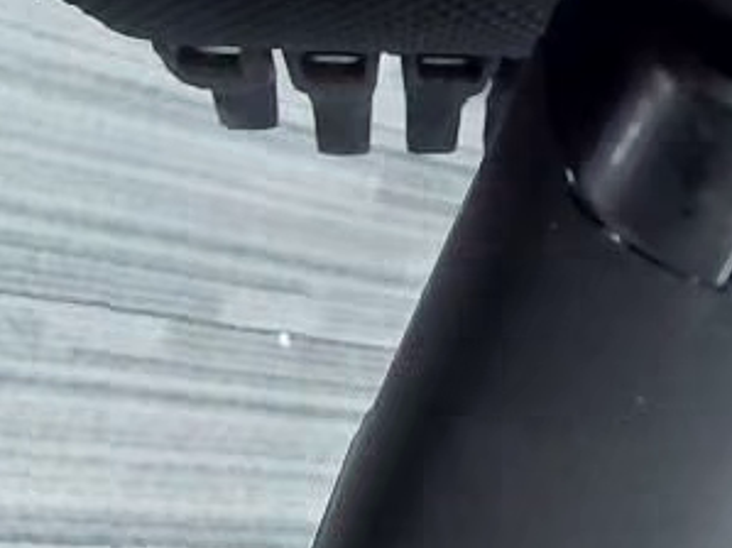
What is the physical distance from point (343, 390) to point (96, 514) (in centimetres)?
18.8

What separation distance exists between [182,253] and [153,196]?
45 mm

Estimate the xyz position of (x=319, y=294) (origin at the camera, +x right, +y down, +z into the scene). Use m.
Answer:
(-0.036, 0.016, 0.577)

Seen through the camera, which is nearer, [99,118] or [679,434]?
[679,434]

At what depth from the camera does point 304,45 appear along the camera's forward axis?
94 millimetres

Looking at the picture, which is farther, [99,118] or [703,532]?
[99,118]

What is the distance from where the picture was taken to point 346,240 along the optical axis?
583 mm

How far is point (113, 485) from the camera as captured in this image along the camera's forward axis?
538 mm

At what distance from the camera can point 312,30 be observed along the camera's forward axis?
0.09m

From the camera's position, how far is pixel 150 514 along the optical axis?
21.45 inches

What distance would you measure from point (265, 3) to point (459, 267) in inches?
1.56

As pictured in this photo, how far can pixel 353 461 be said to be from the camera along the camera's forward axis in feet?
0.23

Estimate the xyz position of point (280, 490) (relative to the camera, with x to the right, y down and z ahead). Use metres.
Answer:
(-0.064, 0.163, 0.568)

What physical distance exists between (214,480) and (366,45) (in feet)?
1.67

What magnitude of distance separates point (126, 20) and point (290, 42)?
0.061ft

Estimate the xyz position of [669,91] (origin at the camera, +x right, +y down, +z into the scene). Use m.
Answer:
(0.019, -0.011, 0.044)

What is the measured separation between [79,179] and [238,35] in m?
0.48

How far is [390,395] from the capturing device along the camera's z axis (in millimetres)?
65

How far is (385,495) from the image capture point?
6.2 centimetres

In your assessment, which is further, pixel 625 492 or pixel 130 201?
pixel 130 201

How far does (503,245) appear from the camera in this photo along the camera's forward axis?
0.05 meters
